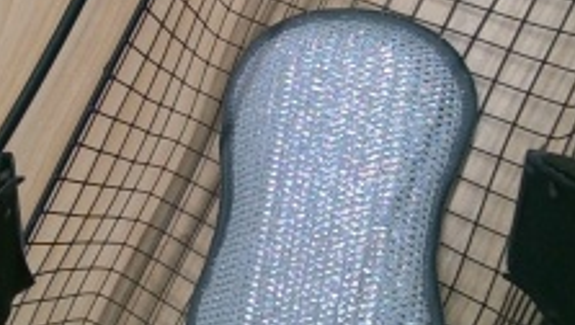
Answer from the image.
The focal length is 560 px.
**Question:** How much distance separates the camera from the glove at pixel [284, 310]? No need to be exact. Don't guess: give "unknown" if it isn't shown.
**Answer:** unknown

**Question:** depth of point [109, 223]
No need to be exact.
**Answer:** About 10 inches

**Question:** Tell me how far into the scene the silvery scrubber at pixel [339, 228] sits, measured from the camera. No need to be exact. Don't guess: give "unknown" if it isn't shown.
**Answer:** About 8 inches

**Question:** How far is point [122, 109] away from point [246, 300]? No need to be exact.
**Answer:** About 4 inches

